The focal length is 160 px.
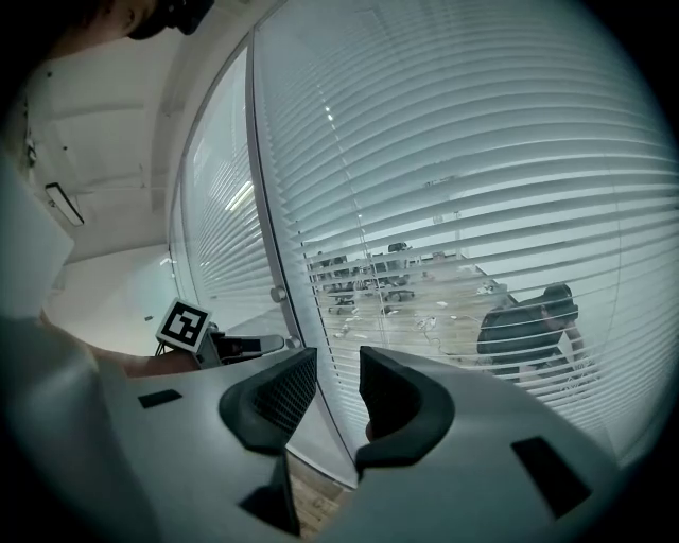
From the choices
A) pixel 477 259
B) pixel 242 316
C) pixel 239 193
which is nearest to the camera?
pixel 477 259

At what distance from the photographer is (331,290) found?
280mm

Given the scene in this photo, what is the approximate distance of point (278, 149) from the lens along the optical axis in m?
0.275

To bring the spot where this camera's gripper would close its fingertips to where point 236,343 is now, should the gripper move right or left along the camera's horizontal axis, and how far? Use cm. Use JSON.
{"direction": "left", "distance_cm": 14.4}

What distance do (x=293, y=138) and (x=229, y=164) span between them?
0.293 m

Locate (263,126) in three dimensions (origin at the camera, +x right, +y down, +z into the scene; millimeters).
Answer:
(-166, -317, 273)

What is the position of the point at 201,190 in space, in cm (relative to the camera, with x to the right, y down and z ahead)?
(-64.2, -36.4, 57.8)

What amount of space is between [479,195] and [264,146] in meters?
0.383

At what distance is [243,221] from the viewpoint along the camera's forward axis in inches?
15.02

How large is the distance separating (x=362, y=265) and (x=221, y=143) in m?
0.661

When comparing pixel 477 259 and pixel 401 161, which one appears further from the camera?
pixel 401 161

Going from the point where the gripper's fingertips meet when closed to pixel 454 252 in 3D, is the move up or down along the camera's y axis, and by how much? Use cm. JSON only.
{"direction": "up", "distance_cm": 7.0}

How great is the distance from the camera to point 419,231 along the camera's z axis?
0.610ft

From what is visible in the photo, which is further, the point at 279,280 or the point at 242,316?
the point at 242,316

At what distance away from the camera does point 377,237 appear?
218 millimetres

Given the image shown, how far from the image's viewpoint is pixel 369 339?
255mm

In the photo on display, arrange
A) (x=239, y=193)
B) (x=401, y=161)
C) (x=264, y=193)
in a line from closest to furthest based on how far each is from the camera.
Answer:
(x=401, y=161) < (x=264, y=193) < (x=239, y=193)

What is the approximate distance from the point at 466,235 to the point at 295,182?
0.281m

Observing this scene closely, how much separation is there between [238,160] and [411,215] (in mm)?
472

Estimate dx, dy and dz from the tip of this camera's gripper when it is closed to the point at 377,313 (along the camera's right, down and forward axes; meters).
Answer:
(0.068, 0.018, 0.133)

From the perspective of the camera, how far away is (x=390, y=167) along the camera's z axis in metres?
0.186

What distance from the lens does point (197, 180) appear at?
0.603m

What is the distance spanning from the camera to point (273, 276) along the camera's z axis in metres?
0.299

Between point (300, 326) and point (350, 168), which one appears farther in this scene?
point (300, 326)

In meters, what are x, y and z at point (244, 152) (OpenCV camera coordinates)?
(-0.247, -0.308, 0.338)

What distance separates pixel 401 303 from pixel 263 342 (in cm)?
22.0

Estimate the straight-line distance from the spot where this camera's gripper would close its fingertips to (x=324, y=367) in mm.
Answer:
271
